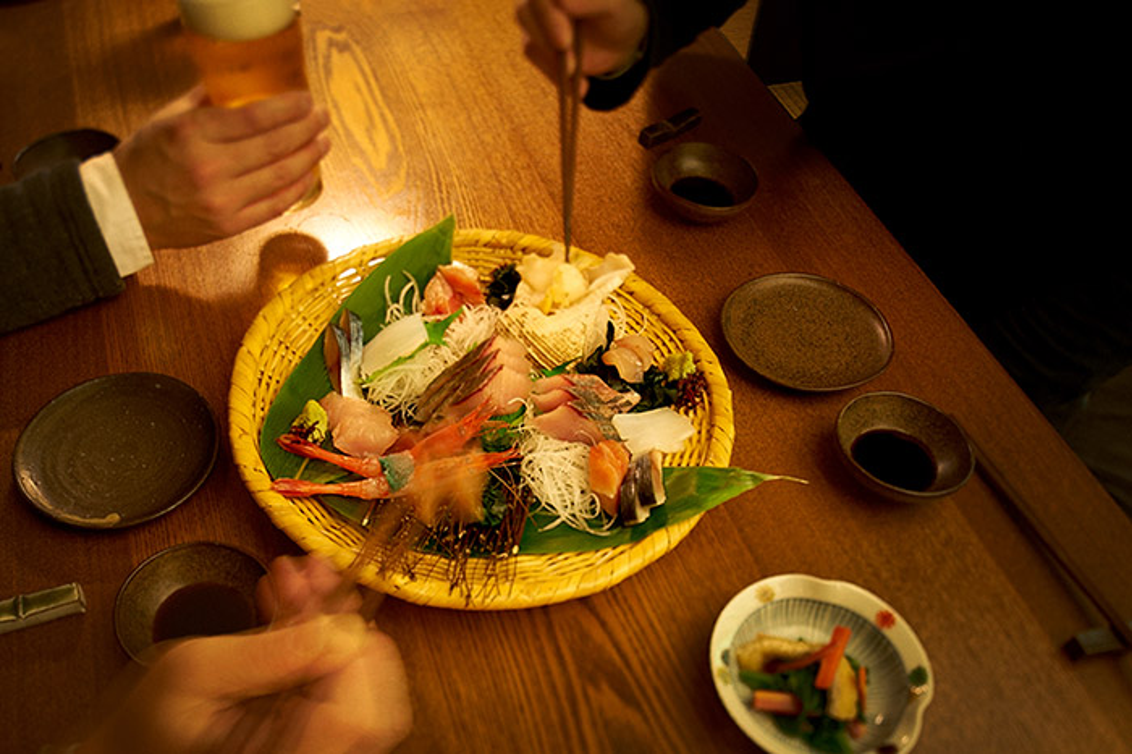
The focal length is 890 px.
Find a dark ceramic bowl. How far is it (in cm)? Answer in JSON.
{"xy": [186, 596], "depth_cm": 53.6}
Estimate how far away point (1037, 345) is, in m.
0.883
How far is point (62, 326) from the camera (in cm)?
68.5
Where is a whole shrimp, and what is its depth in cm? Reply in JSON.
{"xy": [405, 470], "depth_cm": 59.2}
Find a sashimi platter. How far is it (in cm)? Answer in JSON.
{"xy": [482, 418], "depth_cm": 64.6}
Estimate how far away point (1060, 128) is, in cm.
84.6
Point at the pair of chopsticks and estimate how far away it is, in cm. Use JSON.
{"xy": [568, 128], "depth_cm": 62.3}
